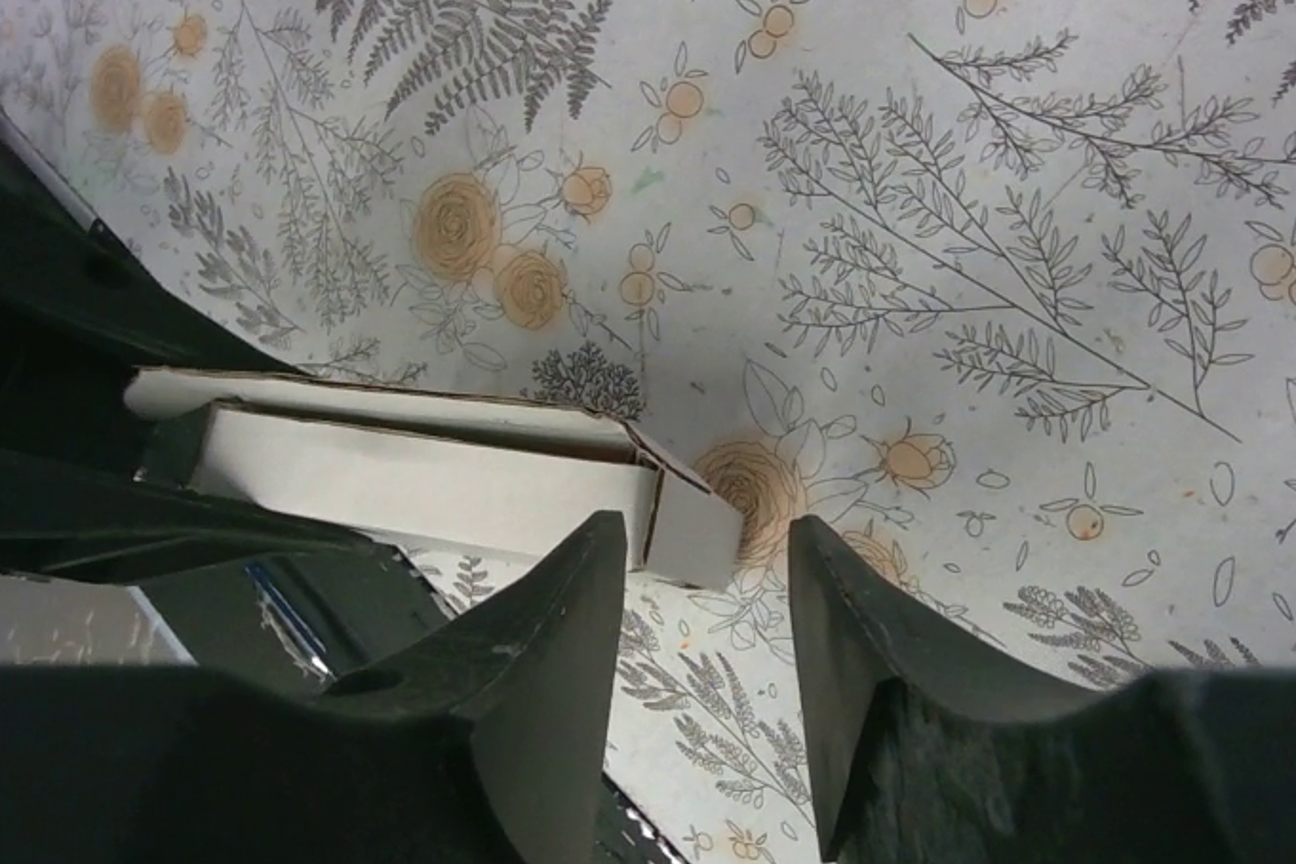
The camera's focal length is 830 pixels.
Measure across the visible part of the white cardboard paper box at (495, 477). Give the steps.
True size ≈ 14.2 cm
Endpoints: (204, 438), (734, 510)
Size in the image = √((734 - 204)² + (510 - 438)²) = 535 px
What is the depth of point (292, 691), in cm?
34.0
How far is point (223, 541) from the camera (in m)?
0.230
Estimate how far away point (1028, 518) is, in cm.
22.4
